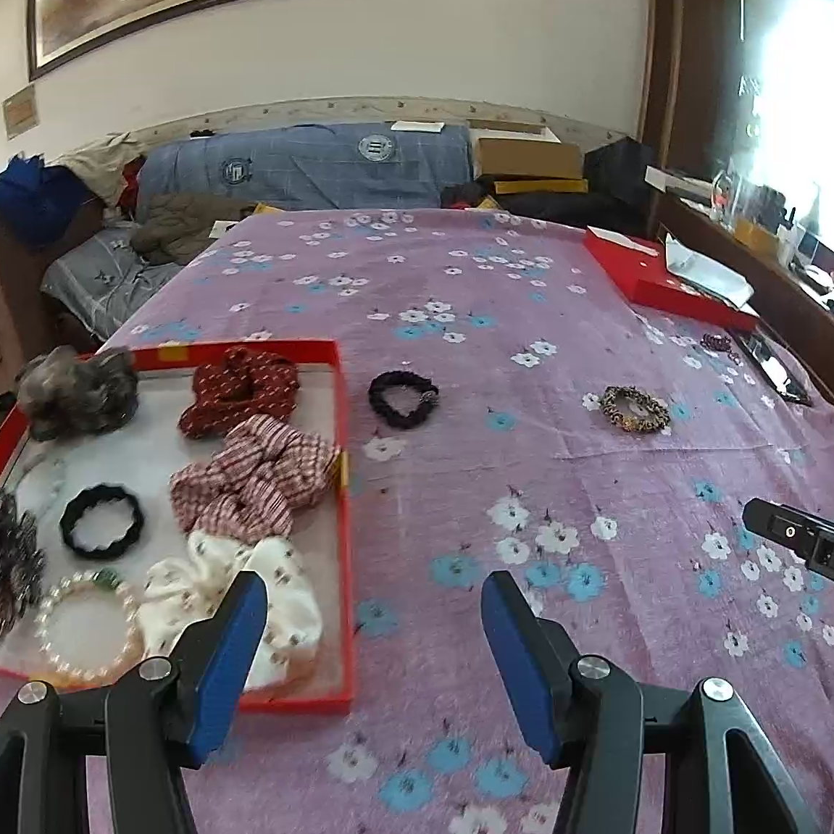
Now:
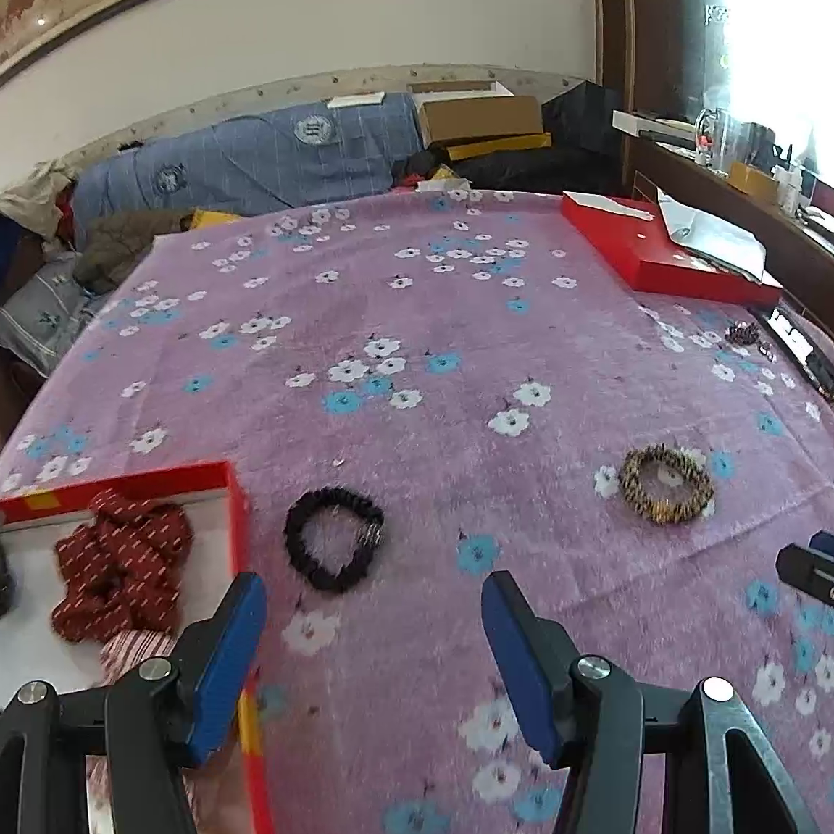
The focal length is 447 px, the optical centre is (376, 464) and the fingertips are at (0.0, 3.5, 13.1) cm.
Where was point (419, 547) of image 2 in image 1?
[461, 411]
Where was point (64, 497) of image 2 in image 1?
[193, 352]
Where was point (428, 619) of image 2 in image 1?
[467, 449]
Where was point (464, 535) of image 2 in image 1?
[491, 411]
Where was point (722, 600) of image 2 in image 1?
[674, 483]
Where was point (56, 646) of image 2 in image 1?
[174, 447]
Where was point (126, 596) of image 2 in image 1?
[255, 402]
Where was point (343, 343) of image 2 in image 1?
[410, 300]
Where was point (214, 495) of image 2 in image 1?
[318, 366]
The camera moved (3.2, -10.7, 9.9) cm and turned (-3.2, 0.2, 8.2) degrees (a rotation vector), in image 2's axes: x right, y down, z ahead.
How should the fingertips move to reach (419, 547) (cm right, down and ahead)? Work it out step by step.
Same point in image 1: (461, 411)
Lens distortion: small
Corrected for the turn = (461, 411) rotated by (3.2, -0.2, -8.2) degrees = (450, 374)
Disparity in y = 374 - 547 = -173 px
Pixels from centre = 374 - 464 = -90 px
Depth = (focal length × move down - pixels from centre × move ahead) / disparity = (447 × (-10.7) - (-90) × 9.9) / (-173) = (-4782.9 - (-891)) / (-173) = -3891.9 / (-173) = 22.5 cm
Right of the camera = (x - centre x) × depth / focal length = (419 - 376) × 22.5 / 447 = 2.2 cm
Down from the camera = (y - centre y) × depth / focal length = (547 - 464) × 22.5 / 447 = 4.2 cm
From the fingertips = (right, down, depth) - fingertips = (2.2, 4.2, 22.5) - (0.0, 3.5, 13.1) = (2.2, 0.7, 9.4) cm
Between the fingers? no
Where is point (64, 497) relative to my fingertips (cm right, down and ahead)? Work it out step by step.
Same point in image 1: (193, 352)
Lens distortion: too large to triangulate
Estimated depth ≈ 22.5 cm
Right of the camera ≈ -19.2 cm
Down from the camera ≈ 2.0 cm
From the fingertips = (right, down, depth) - fingertips = (-19.2, 2.0, 22.5) - (0.0, 3.5, 13.1) = (-19.2, -1.5, 9.4) cm
Between the fingers? no
